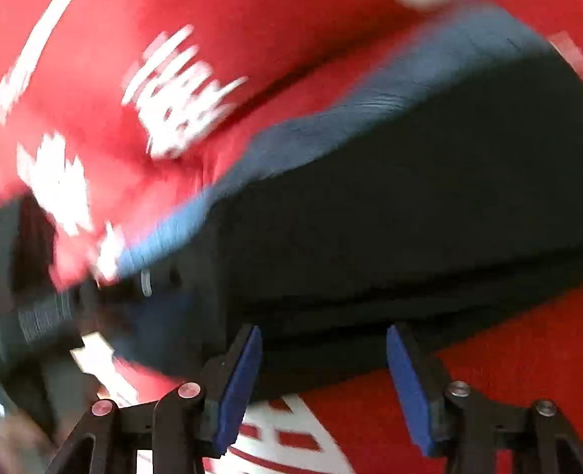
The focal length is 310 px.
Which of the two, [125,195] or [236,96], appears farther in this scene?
[125,195]

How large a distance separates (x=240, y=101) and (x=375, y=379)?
283mm

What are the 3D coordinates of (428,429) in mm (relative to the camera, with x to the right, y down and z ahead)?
(33, 47, 60)

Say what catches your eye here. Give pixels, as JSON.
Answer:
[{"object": "pants", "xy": [436, 211]}]

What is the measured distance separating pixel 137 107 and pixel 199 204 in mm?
170

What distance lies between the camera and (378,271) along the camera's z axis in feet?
0.42

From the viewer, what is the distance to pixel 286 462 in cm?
18.0

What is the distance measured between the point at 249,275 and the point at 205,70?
0.24 meters

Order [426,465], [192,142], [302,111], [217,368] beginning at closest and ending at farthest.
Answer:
[217,368] < [426,465] < [302,111] < [192,142]

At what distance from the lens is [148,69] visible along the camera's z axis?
0.29 m

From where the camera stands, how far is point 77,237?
1.766 feet

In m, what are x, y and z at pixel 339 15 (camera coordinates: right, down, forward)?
(0.036, -0.191, 0.215)

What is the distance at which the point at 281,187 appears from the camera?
0.503 ft

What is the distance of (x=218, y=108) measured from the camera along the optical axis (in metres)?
0.31

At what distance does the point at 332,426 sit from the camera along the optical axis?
16.3 cm

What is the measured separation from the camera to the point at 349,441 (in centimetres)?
15.3

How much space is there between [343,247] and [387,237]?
0.02 metres

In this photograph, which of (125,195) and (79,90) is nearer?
(79,90)
